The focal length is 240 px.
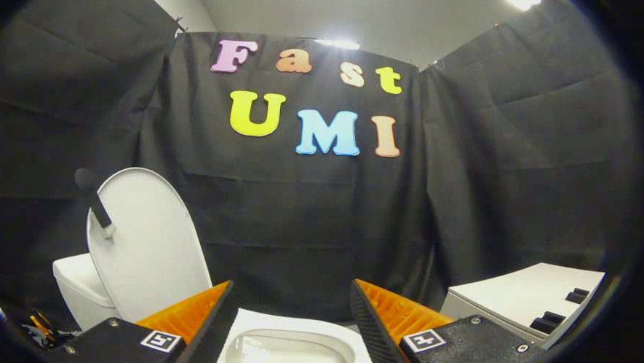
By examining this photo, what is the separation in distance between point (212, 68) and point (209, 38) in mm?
349

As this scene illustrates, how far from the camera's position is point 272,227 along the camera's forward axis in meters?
1.184

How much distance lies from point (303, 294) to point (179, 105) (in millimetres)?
1386

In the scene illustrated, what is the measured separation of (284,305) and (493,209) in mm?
1212

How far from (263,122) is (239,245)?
2.569 ft

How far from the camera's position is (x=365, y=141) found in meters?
1.389

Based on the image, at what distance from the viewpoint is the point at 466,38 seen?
85.94 inches

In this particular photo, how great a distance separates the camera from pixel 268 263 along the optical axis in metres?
1.137

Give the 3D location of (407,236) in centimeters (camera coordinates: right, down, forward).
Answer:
(51.1, 37.0, 132.3)

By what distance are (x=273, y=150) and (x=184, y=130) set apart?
0.521m

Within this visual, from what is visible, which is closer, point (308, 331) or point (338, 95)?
point (308, 331)

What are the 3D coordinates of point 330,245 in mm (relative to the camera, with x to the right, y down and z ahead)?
(47, 389, 1232)

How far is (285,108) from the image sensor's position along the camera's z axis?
133.1 centimetres

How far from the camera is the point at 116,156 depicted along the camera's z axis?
32.97 inches

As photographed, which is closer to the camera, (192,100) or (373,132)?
(192,100)

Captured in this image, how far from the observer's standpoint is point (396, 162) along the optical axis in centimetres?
139.4

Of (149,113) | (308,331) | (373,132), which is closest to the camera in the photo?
(308,331)

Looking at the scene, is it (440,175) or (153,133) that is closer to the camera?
(153,133)

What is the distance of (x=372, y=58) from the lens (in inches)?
60.78

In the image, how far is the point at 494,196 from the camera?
95.7cm

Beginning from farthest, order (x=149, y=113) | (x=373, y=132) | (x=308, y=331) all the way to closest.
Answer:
(x=373, y=132)
(x=149, y=113)
(x=308, y=331)

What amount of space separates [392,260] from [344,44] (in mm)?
1842

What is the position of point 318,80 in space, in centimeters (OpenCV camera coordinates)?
(-1.3, -74.5, 141.4)
